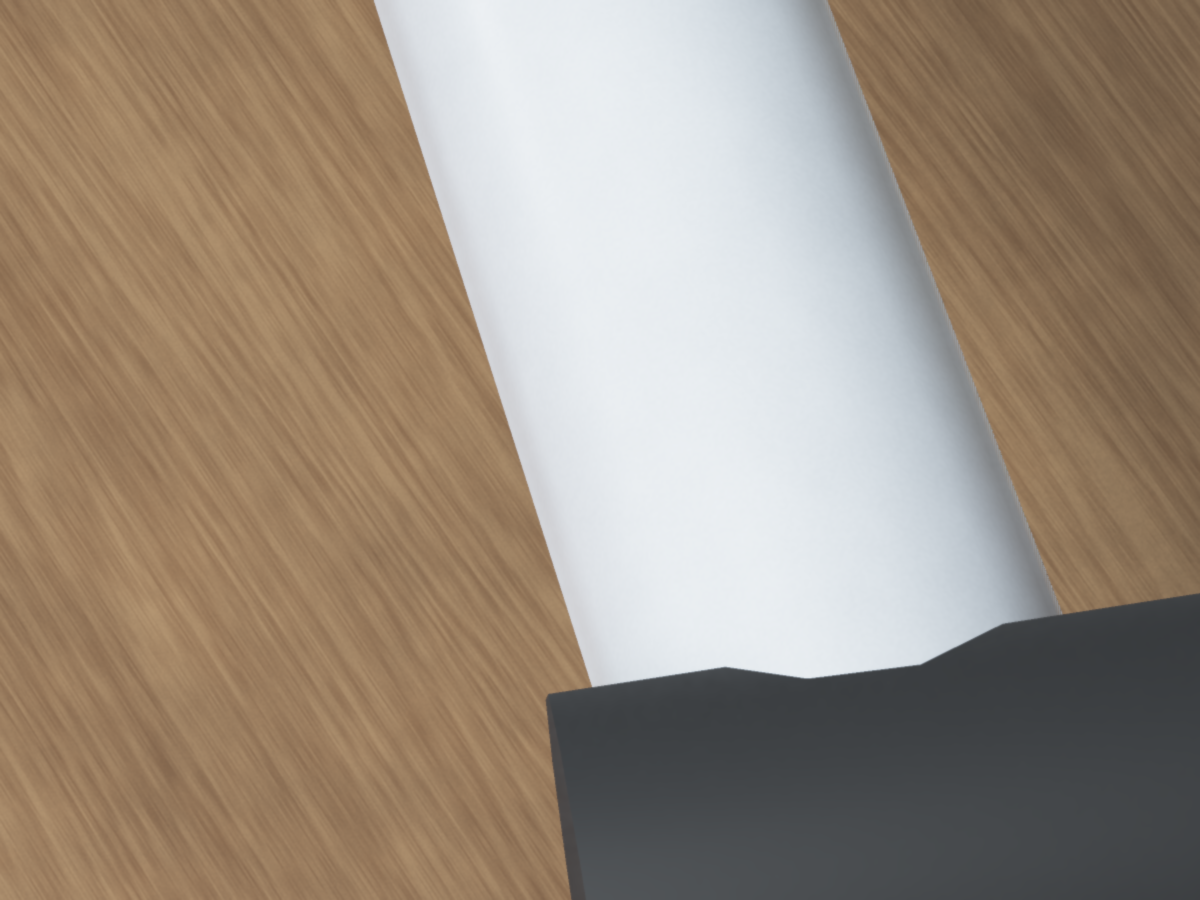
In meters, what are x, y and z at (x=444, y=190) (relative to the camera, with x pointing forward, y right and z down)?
(0.720, -0.025, -0.041)

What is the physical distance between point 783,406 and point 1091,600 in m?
0.560

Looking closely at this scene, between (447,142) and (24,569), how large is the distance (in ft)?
1.719

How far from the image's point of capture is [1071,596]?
1.210m

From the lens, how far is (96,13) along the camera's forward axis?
1267 mm

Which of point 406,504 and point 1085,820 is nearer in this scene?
point 1085,820

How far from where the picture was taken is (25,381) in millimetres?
1232

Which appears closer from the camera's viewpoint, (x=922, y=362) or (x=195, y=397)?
(x=922, y=362)

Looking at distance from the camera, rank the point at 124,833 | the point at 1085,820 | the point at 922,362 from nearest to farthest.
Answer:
1. the point at 1085,820
2. the point at 922,362
3. the point at 124,833

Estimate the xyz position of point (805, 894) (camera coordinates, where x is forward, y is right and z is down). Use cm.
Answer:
(61.0, 2.8, 6.0)

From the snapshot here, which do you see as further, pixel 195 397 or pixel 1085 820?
pixel 195 397

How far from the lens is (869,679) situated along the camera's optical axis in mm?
635

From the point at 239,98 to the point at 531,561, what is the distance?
15.7 cm

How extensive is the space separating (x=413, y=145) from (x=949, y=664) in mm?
635

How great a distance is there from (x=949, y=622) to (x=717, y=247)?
2.78 inches

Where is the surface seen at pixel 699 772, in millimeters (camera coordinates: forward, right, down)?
(621, 14, 44)

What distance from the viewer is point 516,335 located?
2.271ft

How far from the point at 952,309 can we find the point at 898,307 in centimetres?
56.0

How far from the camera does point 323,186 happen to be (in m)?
1.249

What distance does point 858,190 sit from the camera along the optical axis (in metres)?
0.692

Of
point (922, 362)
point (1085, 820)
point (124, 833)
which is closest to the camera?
point (1085, 820)

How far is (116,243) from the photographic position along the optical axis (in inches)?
48.99

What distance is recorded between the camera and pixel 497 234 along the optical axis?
69.9 centimetres
